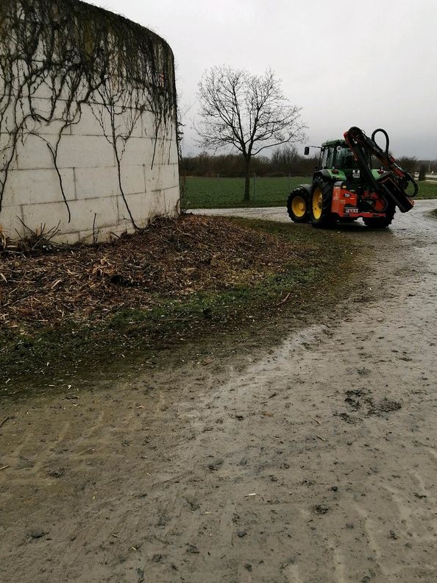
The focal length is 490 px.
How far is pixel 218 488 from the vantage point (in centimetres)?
263

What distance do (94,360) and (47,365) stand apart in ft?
1.28

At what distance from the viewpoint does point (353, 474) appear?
2709mm

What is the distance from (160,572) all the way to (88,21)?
23.1 ft

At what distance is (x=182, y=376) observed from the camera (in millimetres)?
4051

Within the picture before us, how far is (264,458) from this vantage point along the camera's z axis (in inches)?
113

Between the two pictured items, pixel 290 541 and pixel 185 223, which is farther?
pixel 185 223

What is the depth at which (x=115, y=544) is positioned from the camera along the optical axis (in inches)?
88.8

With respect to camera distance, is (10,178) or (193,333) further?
(10,178)

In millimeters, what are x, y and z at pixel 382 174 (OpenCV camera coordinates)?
(4512, -3215, 13285)

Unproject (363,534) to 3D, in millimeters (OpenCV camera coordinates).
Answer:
(676, 1127, 2271)

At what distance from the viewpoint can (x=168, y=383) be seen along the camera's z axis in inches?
154

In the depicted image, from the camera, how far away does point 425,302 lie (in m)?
6.11

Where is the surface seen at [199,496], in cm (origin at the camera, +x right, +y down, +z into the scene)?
(-10, 107, 257)

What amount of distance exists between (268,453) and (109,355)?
6.52 ft

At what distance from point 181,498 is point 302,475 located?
2.23 ft

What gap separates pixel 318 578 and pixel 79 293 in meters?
4.23

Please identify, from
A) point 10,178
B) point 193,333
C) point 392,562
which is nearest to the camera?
point 392,562

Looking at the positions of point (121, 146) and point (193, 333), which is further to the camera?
point (121, 146)

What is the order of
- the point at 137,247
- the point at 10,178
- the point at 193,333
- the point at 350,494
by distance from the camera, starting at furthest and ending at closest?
1. the point at 137,247
2. the point at 10,178
3. the point at 193,333
4. the point at 350,494

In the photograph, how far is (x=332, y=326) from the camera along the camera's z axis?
532cm

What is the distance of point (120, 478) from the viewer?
2713mm

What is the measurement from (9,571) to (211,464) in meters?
1.13
